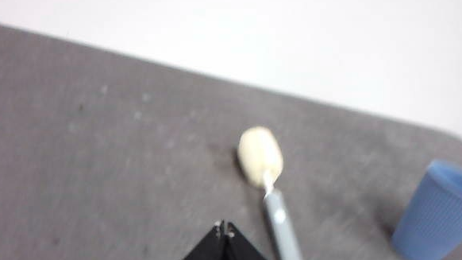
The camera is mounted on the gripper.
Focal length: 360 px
Which direction must the light blue cup at (436, 223) be moved, horizontally, to be centred in the photograph?
left
Toward which side of the frame must the brush handle at (290, 253) be moved to get to the light blue cup at (436, 223)? Say left or right.
right
